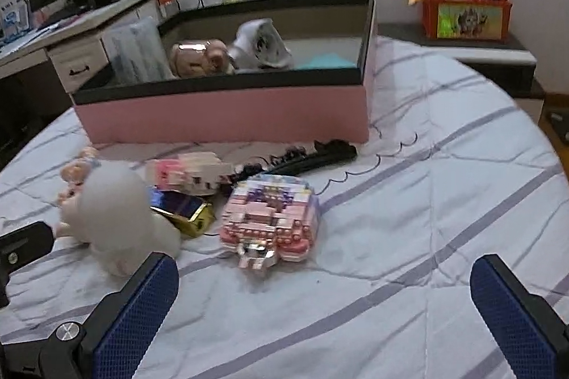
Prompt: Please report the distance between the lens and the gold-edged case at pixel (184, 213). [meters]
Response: The camera is 0.194 m from the gold-edged case at pixel (184, 213).

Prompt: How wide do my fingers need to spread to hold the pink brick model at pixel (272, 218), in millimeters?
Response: Close to 50 mm.

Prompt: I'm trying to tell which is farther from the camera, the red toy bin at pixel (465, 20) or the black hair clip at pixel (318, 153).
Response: The red toy bin, I'd say.

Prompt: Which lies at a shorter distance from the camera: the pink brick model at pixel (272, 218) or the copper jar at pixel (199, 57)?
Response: It looks like the pink brick model is nearer.

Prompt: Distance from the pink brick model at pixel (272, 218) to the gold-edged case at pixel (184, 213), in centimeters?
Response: I'd say 6.0 cm.

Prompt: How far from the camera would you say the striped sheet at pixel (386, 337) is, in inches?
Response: Maybe 5.3 in.

